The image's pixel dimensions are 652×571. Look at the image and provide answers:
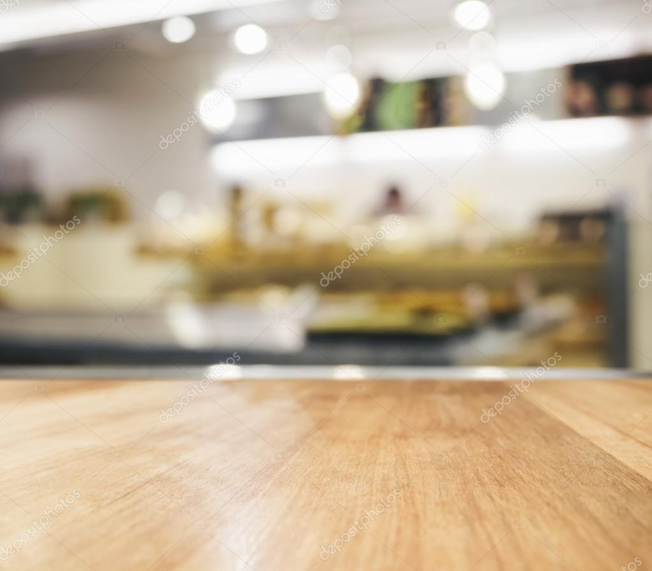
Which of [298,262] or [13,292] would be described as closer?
[298,262]

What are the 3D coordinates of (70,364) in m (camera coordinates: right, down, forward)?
(-1.11, 0.34, 2.37)

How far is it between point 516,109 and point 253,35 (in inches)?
65.9

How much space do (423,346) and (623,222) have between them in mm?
1292

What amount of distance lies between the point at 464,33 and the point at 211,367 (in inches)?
131

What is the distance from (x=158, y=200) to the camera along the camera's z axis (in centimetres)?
420

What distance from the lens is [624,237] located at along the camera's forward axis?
2.89m

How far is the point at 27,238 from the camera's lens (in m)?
4.43

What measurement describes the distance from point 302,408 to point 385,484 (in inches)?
10.4

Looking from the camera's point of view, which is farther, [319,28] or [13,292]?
[13,292]

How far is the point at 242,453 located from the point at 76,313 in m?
3.39

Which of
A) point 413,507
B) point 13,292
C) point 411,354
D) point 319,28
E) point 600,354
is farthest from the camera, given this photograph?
point 13,292

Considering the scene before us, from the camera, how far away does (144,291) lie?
4316mm

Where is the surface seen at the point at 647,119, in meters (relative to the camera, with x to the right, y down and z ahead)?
(2.00, -1.03, 3.38)

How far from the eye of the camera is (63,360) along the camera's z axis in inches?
91.3

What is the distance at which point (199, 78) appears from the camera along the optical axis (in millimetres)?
4125

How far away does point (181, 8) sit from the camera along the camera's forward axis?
3.49 meters

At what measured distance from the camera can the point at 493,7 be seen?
3445mm

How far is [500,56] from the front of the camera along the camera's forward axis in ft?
11.5

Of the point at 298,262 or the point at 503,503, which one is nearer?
the point at 503,503

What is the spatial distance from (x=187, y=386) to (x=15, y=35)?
14.5 ft

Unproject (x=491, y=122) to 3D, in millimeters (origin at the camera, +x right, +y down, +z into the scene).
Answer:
(1051, -1035, 3451)

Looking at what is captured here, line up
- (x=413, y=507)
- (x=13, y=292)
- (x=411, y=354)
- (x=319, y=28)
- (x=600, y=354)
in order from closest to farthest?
1. (x=413, y=507)
2. (x=411, y=354)
3. (x=600, y=354)
4. (x=319, y=28)
5. (x=13, y=292)
